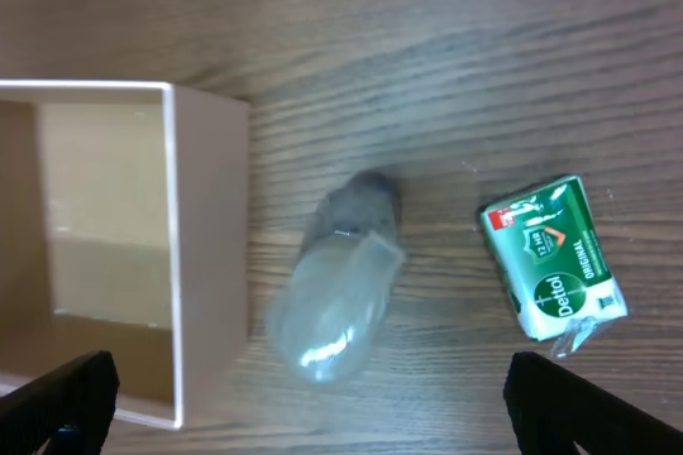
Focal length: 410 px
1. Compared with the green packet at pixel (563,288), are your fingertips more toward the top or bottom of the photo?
Bottom
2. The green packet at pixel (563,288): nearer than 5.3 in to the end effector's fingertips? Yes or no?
No
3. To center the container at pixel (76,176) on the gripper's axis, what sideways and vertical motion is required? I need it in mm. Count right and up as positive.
[-189, -31]
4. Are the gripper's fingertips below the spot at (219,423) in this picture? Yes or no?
No
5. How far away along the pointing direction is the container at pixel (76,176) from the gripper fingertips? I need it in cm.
24.8
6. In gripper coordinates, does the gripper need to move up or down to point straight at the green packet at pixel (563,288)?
down
